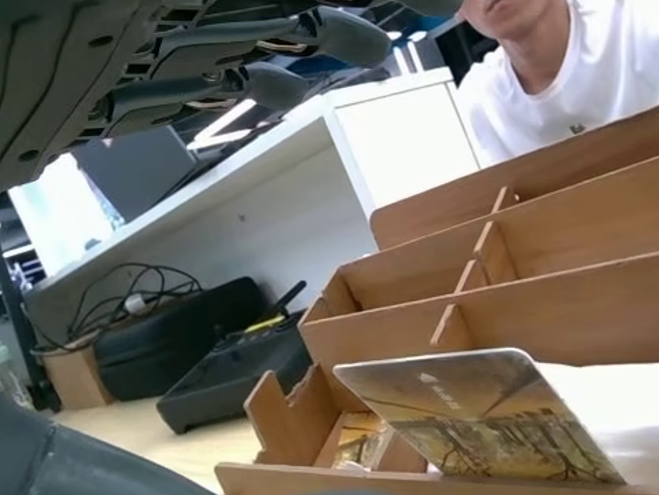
[request] distance from camera to pixel (658,143)?
[1] 33.2 cm
[2] 20.8 cm
[reply] [2] 20.8 cm
[request] Would pixel (614,310) be more than 30 cm from the camera in this shot?
[1] Yes
[2] No
[reply] [2] No
[request] how far away is pixel (464,338) from the camera in this shot
[1] 20.5 cm
[2] 13.1 cm
[3] 32.1 cm
[4] 50.3 cm
[reply] [1] 20.5 cm
[request] Can you tell me which is farther away, pixel (563,343) or pixel (518,259)?
[1] pixel (563,343)
[2] pixel (518,259)
[reply] [2] pixel (518,259)
[request] Along the viewing direction, how far away is pixel (634,311)?
[1] 8.2 cm
[2] 34.5 cm
[3] 70.8 cm
[4] 16.8 cm
[reply] [4] 16.8 cm
[request] what depth is pixel (527,212) at
[1] 42.7 cm
[2] 22.7 cm
[reply] [2] 22.7 cm
